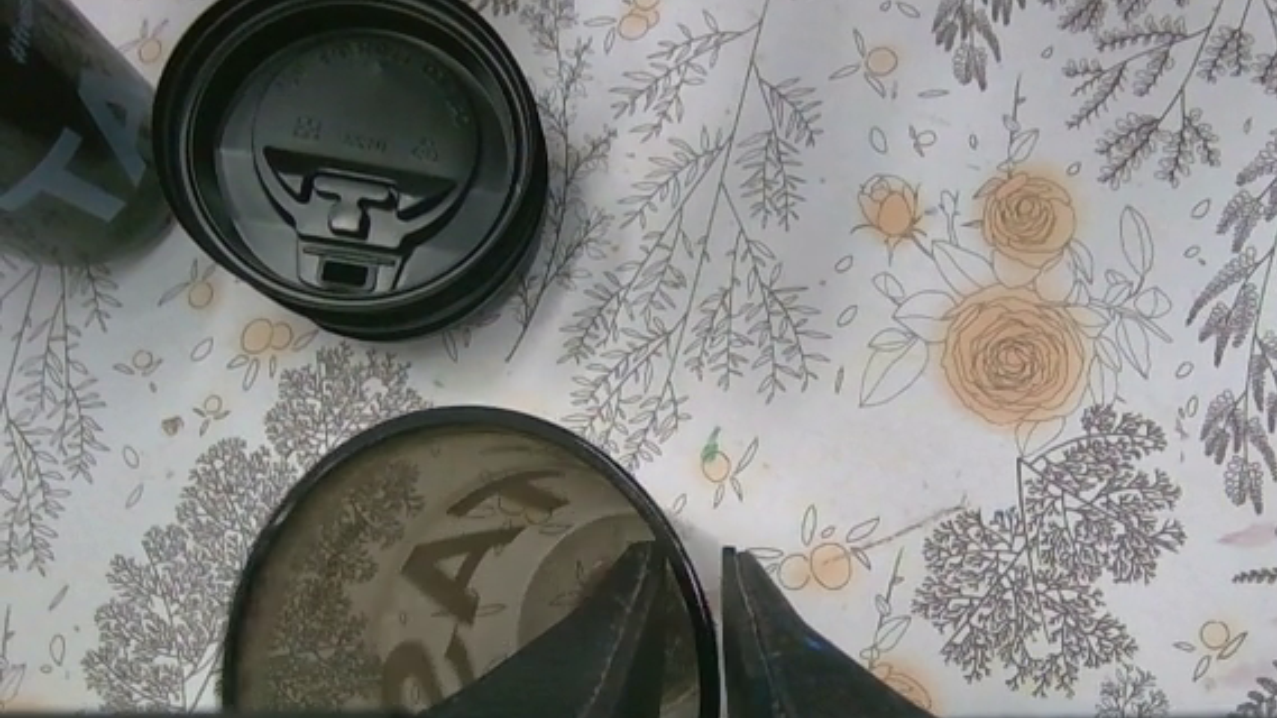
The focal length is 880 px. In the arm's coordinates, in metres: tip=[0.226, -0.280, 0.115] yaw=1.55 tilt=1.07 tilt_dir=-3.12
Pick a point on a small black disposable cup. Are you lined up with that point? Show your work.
Small black disposable cup: at (375, 559)
Spot straight below the gripper: (722, 593)
Gap right in the picture ~ -0.054 m
Gap up in the picture ~ 0.001 m
Picture right, in the arm's axes = (cos(yaw), sin(yaw)) = (cos(1.55), sin(1.55)) = (0.021, 1.000)
Picture up, in the arm's axes = (-sin(yaw), cos(yaw)) = (-1.000, 0.021)
Move = gap right * picture right + gap up * picture up = -0.054 * (0.021, 1.000) + 0.001 * (-1.000, 0.021) = (-0.002, -0.054) m
Goal = tip + move = (0.226, -0.280) + (-0.002, -0.054) = (0.224, -0.334) m
Distance to move = sqrt((-0.002)**2 + (-0.054)**2) = 0.054 m
Lined up (within 0.02 m)? 0.054 >= 0.02, so no
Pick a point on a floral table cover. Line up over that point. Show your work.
Floral table cover: at (984, 272)
Spot straight below the gripper: (722, 593)
Gap right in the picture ~ 0.075 m
Gap up in the picture ~ 0.091 m
Picture right, in the arm's axes = (cos(yaw), sin(yaw)) = (cos(1.55), sin(1.55)) = (0.021, 1.000)
Picture up, in the arm's axes = (-sin(yaw), cos(yaw)) = (-1.000, 0.021)
Move = gap right * picture right + gap up * picture up = 0.075 * (0.021, 1.000) + 0.091 * (-1.000, 0.021) = (-0.089, 0.077) m
Goal = tip + move = (0.226, -0.280) + (-0.089, 0.077) = (0.137, -0.203) m
Distance to move = sqrt((-0.089)**2 + 0.077**2) = 0.118 m
Lined up before moving (within 0.02 m)? 0.118 >= 0.02, so no
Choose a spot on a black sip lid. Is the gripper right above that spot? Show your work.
Black sip lid: at (351, 155)
Spot straight below the gripper: (722, 593)
Gap right in the picture ~ -0.096 m
Gap up in the picture ~ 0.112 m
Picture right, in the arm's axes = (cos(yaw), sin(yaw)) = (cos(1.55), sin(1.55)) = (0.021, 1.000)
Picture up, in the arm's axes = (-sin(yaw), cos(yaw)) = (-1.000, 0.021)
Move = gap right * picture right + gap up * picture up = -0.096 * (0.021, 1.000) + 0.112 * (-1.000, 0.021) = (-0.114, -0.094) m
Goal = tip + move = (0.226, -0.280) + (-0.114, -0.094) = (0.112, -0.374) m
Distance to move = sqrt((-0.114)**2 + (-0.094)**2) = 0.148 m
Lined up (within 0.02 m)? 0.148 >= 0.02, so no
